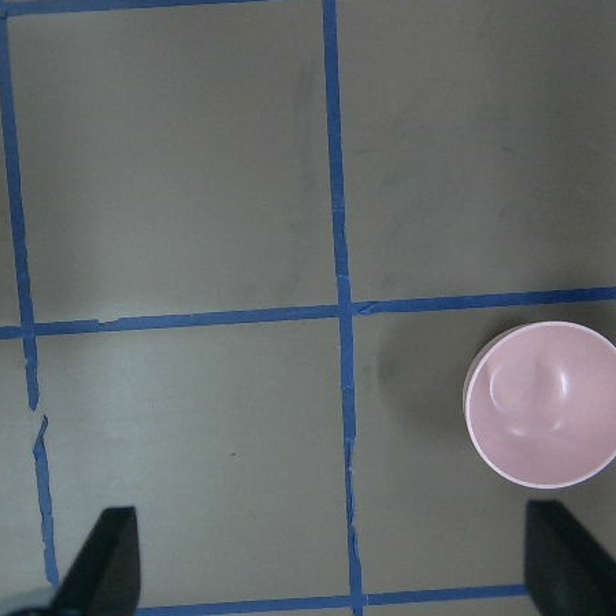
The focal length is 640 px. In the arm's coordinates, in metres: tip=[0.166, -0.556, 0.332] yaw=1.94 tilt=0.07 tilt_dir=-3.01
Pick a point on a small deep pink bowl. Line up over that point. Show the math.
Small deep pink bowl: at (549, 396)
Spot straight below the gripper: (294, 347)
Offset right in the picture ≈ 0.197 m
Offset up in the picture ≈ -0.042 m
Picture right, in the arm's axes = (cos(yaw), sin(yaw)) = (cos(1.94), sin(1.94)) = (-0.361, 0.933)
Picture up, in the arm's axes = (-sin(yaw), cos(yaw)) = (-0.933, -0.361)
Move = offset right · picture right + offset up · picture up = 0.197 · (-0.361, 0.933) + (-0.042) · (-0.933, -0.361) = (-0.032, 0.199) m
Goal = tip + move = (0.166, -0.556) + (-0.032, 0.199) = (0.134, -0.357) m
Distance to move = √((-0.032)² + 0.199²) = 0.202 m
Lined up already (within 0.02 m)? 0.202 ≥ 0.02, so no
